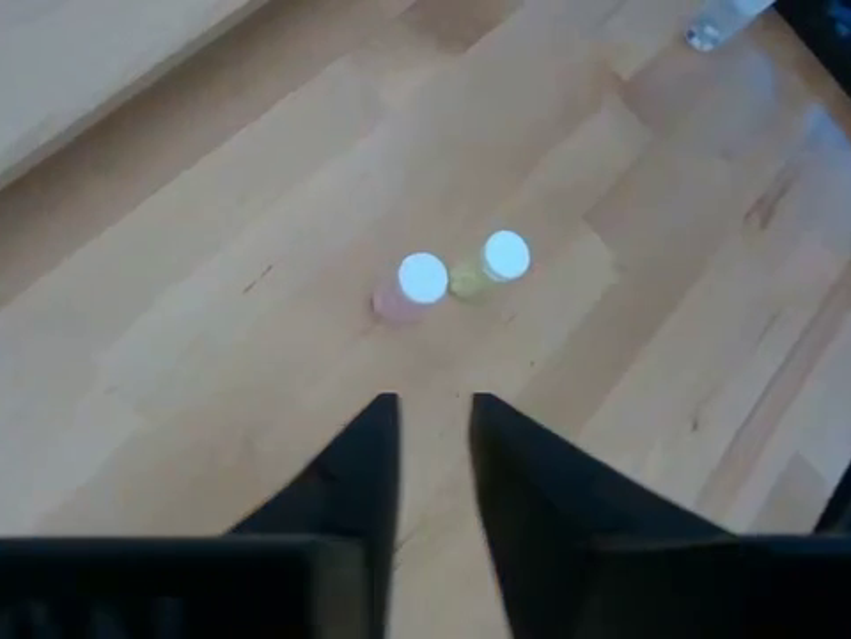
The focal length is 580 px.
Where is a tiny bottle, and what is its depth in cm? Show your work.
Pixel: (412, 291)
Endpoints: (396, 273), (429, 306)
Span in pixels = √((429 − 396)² + (306 − 273)²) = 47 px
Physical span ≈ 2.4 cm
Distance = focal length × physical span ÷ span in pixels = 580 × 2.4 ÷ 47 = 29.6 cm
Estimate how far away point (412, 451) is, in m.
0.34
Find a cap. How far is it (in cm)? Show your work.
Pixel: (506, 254)
Endpoints: (506, 231), (506, 281)
Span in pixels = 281 − 231 = 50 px
Physical span ≈ 2.7 cm
Distance = focal length × physical span ÷ span in pixels = 580 × 2.7 ÷ 50 = 31.3 cm
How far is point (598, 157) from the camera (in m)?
0.42
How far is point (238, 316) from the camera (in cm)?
32.6
